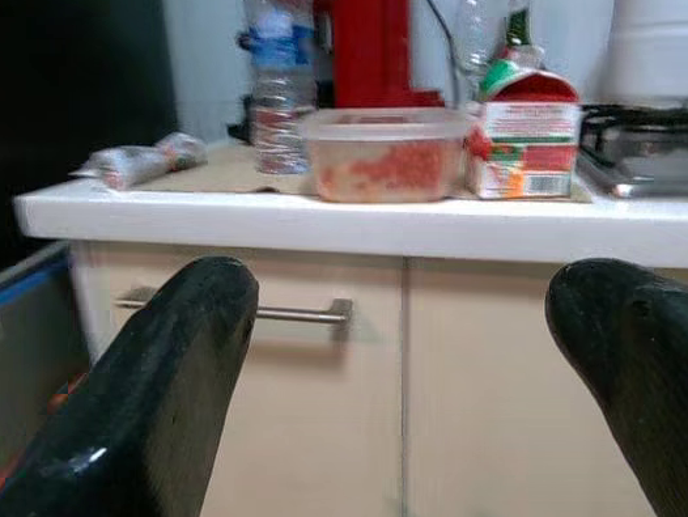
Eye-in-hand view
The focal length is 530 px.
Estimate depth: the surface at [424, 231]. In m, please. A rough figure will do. 0.40 metres.
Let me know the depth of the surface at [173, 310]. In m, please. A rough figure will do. Its depth is about 0.08 metres.
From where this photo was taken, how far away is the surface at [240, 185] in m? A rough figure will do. Somewhere near 0.50 metres.
